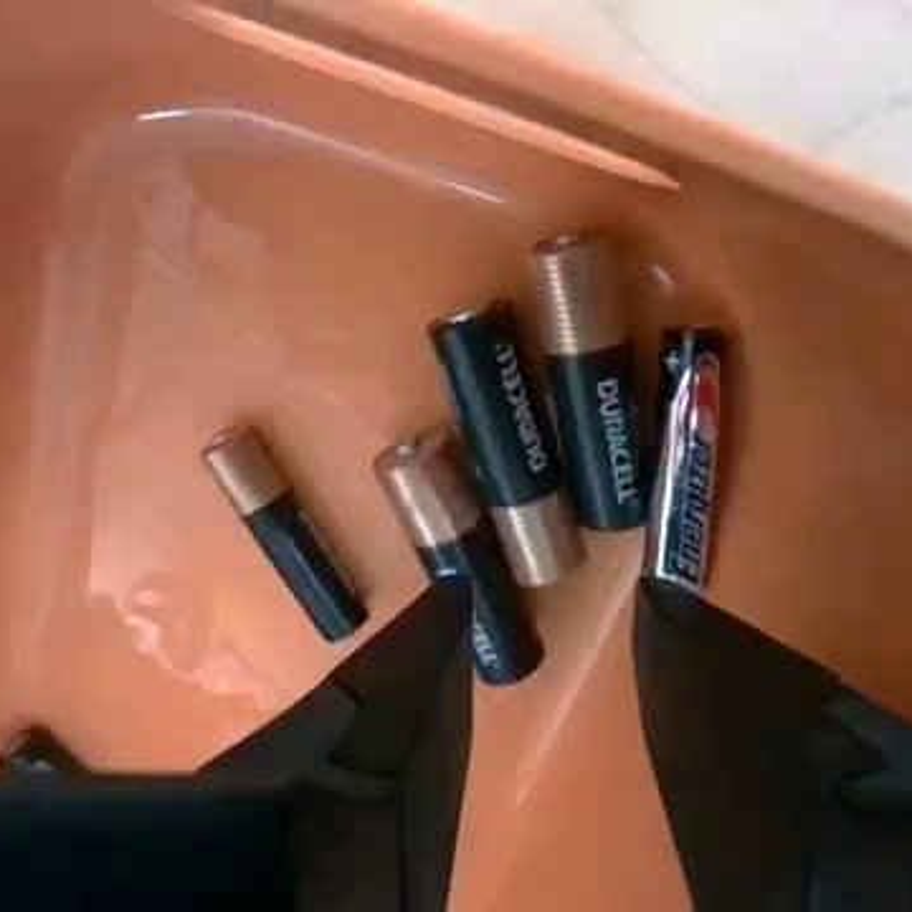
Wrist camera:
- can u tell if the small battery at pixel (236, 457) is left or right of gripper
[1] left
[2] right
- 1
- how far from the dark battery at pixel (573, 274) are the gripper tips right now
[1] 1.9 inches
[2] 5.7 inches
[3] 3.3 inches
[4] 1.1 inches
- 1
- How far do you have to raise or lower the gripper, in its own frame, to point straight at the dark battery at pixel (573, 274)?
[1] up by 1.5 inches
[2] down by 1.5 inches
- 1
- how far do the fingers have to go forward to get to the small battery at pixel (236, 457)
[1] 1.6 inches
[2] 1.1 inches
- 1
